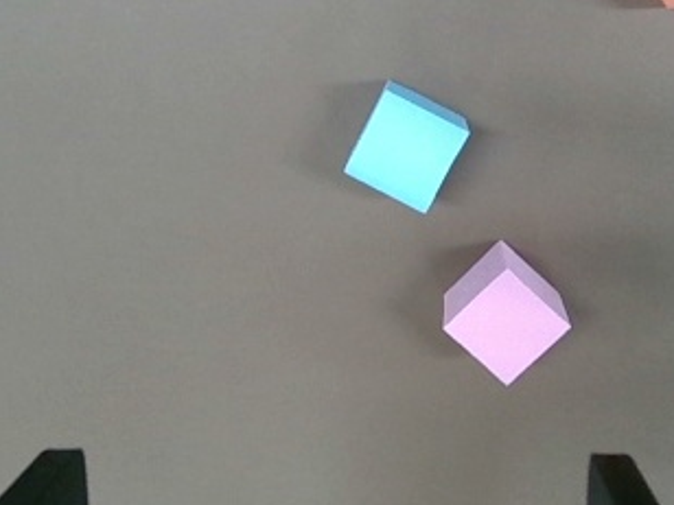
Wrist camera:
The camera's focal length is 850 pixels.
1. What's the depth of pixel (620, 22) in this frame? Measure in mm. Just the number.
557
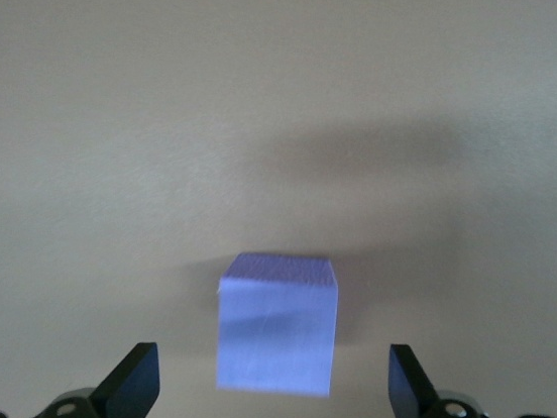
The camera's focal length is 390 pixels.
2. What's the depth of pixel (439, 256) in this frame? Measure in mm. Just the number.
251
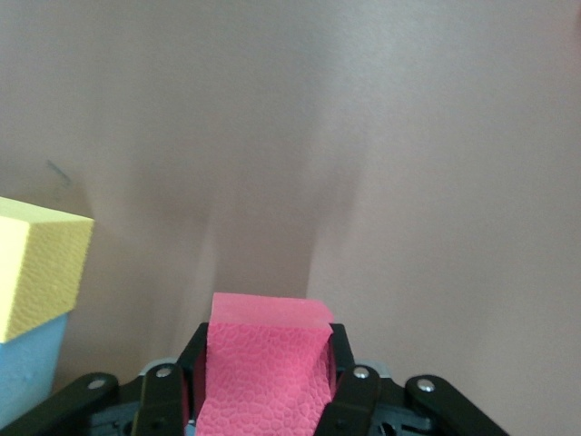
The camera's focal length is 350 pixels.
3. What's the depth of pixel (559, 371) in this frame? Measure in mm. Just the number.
242
